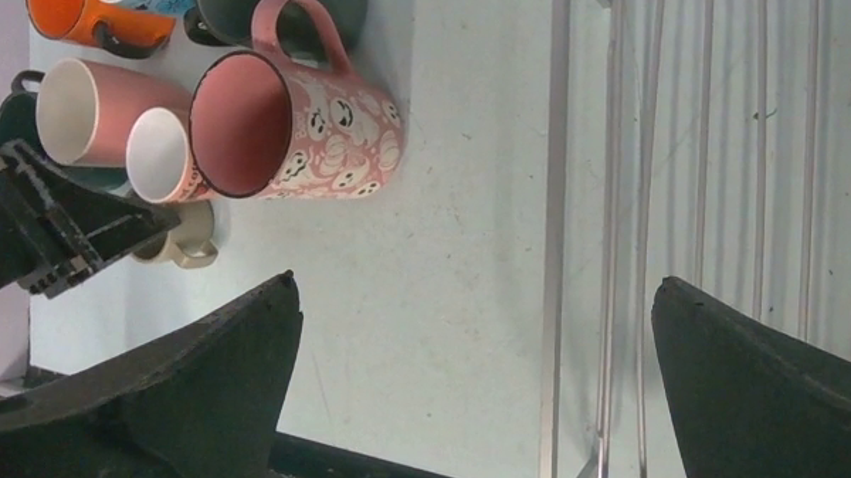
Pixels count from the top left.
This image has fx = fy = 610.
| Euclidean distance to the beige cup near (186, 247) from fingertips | 43 centimetres |
